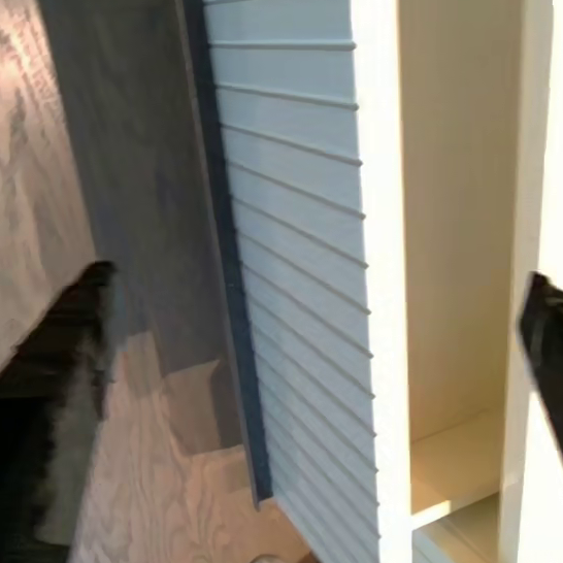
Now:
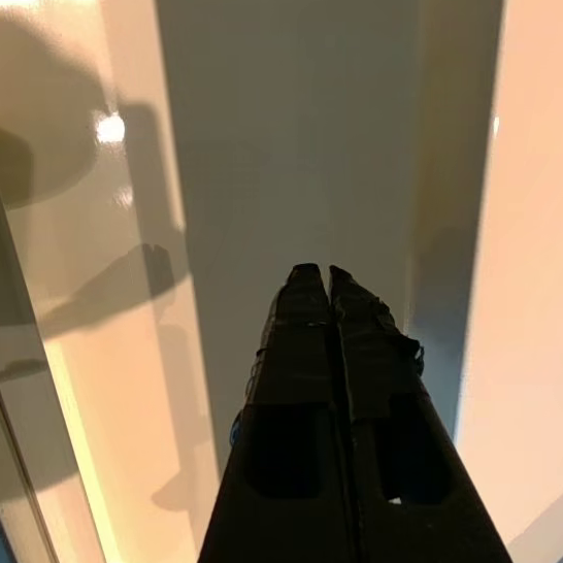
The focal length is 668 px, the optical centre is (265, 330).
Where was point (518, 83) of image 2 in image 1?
out of view
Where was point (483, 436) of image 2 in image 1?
[562, 65]
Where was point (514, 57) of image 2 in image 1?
out of view
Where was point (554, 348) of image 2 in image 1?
out of view
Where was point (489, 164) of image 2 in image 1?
out of view
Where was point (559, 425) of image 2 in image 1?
out of view
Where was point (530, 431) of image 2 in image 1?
out of view
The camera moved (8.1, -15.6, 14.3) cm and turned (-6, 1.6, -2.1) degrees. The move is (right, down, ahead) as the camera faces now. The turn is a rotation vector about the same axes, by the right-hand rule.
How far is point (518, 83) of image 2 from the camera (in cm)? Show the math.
In image 1: out of view, so can't triangulate
Depth by eye ≈ 9.1 cm
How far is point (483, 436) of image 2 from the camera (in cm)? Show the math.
In image 1: (562, 65)
Lens distortion: small
Without the rotation = (562, 65) rotated by (6, -1.6, 2.1) degrees = (565, -4)
Shift in y = -4 - 436 = -440 px
Pixels from centre = -4 - 330 = -334 px
Depth = (focal length * move down - pixels from centre * move ahead) / shift = (668 * (-15.6) - (-334) * 14.3) / (-440) = (-10420.8 - (-4776.2)) / (-440) = -5644.6 / (-440) = 12.8 cm
